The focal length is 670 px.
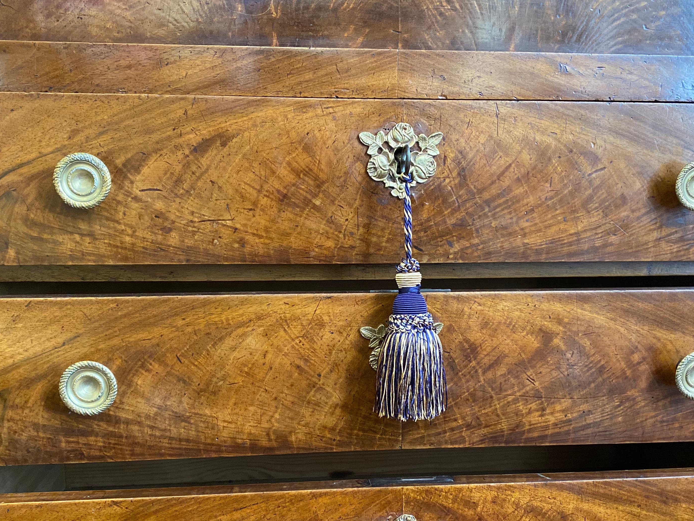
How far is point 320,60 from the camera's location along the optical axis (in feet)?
2.12

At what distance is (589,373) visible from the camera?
2.09 ft

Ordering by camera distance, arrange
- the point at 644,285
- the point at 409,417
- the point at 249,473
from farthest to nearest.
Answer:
the point at 249,473 → the point at 644,285 → the point at 409,417

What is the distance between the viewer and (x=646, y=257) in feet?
2.13

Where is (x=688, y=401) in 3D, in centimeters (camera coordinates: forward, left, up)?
(65, -34, -14)

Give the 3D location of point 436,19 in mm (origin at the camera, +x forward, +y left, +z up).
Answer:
(658, -86, 230)

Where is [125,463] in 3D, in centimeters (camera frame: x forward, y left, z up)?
(94, 31, -28)

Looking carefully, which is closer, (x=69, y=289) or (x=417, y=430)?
(x=417, y=430)

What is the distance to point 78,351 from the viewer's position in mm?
610

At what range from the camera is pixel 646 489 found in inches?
24.4

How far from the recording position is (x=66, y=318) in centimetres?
61

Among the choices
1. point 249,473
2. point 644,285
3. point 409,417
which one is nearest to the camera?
point 409,417

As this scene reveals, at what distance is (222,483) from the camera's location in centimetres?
89

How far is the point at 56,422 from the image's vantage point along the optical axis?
2.01 ft

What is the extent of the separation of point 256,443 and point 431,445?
0.17 meters

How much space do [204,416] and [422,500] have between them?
8.5 inches

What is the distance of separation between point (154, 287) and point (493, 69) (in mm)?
435

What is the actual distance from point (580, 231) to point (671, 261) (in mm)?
110

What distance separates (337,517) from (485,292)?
25 cm

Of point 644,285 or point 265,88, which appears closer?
point 265,88

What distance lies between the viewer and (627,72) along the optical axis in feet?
2.16

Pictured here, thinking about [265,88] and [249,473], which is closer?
[265,88]

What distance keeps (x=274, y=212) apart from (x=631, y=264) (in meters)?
0.37
